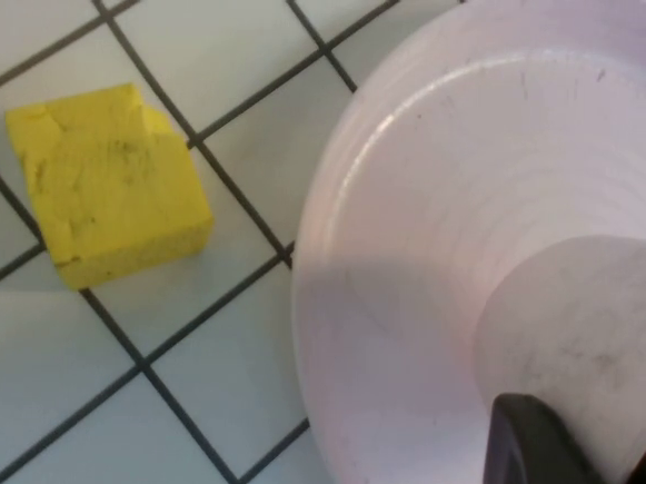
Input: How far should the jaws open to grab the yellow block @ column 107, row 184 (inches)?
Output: I'd put it at 1.4 in.
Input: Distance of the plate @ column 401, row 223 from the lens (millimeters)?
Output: Somewhere near 193 mm.
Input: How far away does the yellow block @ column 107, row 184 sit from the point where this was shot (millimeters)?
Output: The yellow block @ column 107, row 184 sits about 152 mm away.
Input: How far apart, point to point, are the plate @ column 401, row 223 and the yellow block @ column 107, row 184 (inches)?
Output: Roughly 3.3 in in a straight line.
